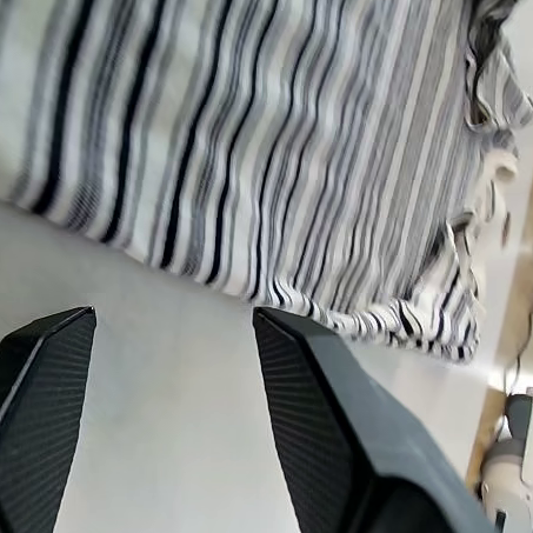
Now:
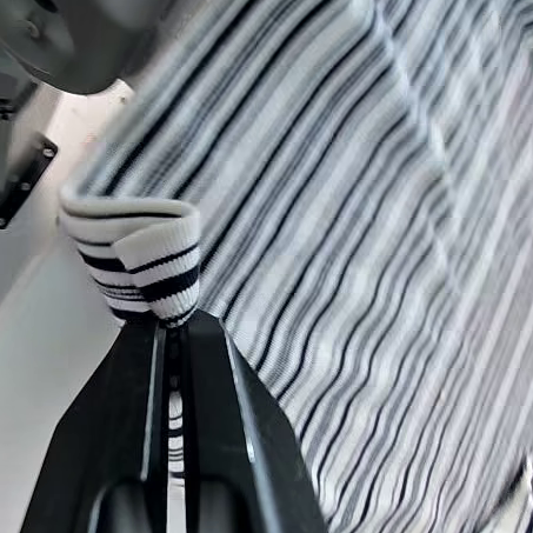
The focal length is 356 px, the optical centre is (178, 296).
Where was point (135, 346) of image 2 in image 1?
on the gripper
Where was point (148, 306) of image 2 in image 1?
moved
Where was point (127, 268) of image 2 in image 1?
moved
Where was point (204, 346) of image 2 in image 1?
on the gripper
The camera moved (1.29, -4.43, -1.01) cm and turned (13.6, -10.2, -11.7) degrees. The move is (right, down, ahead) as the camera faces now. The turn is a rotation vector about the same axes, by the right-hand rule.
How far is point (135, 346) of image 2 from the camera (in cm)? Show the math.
In image 1: it moves with the camera, so can't triangulate
Estimated depth ≈ 7.1 cm
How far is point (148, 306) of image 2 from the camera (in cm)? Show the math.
In image 1: it moved, so can't triangulate
Estimated depth ≈ 8.0 cm
